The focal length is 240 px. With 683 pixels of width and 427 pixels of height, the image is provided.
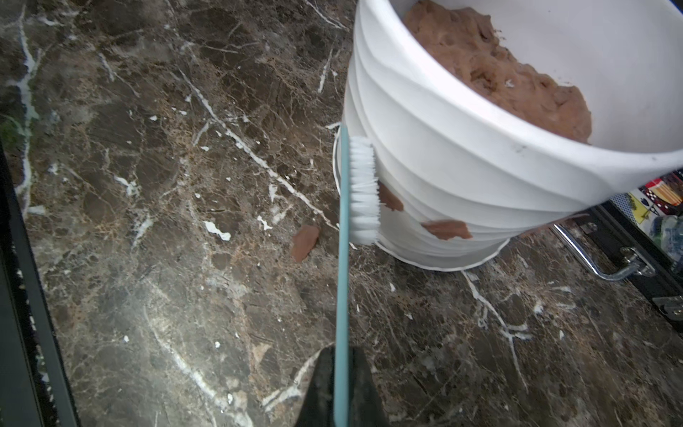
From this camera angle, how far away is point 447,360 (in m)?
0.223

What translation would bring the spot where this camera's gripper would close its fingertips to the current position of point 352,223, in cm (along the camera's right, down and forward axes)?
(0.6, -4.9, 1.8)

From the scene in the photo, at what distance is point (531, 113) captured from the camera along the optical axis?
17.7 centimetres

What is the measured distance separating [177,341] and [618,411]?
41.1cm

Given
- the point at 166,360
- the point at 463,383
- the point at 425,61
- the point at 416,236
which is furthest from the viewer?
the point at 463,383

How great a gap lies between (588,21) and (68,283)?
0.450 m

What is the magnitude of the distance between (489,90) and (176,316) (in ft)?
0.995

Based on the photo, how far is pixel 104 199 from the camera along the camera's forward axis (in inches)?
9.11

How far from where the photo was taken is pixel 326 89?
31.6cm

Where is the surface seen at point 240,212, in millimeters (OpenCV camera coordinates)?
(-100, -7, 244)

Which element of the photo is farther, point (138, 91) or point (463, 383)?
point (138, 91)

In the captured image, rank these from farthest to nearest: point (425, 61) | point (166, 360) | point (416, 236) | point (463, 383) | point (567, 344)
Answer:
point (567, 344) > point (463, 383) > point (166, 360) > point (416, 236) > point (425, 61)

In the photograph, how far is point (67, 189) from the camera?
0.754 ft

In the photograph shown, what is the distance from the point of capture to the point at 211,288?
217mm

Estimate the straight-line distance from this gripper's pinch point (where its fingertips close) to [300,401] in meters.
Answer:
0.139

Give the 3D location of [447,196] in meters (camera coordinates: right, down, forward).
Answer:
(0.056, -0.011, 0.122)

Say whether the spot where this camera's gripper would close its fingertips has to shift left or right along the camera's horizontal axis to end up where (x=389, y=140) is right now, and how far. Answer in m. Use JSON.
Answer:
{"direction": "right", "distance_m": 0.026}

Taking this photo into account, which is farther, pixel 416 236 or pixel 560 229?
pixel 560 229

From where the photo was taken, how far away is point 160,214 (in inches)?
9.20

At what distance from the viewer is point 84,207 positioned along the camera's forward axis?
22.6 cm

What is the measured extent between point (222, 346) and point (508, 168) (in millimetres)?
231

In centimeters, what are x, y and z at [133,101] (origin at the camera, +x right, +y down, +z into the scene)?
(-23.4, -12.6, 27.2)

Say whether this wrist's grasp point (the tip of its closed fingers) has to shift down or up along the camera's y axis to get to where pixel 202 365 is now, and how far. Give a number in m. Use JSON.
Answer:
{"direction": "down", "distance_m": 0.061}

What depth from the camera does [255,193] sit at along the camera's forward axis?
0.833 ft

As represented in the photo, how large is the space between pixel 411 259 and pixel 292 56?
29.6 centimetres

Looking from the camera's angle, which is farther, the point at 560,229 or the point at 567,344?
the point at 560,229

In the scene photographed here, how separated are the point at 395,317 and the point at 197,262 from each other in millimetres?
193
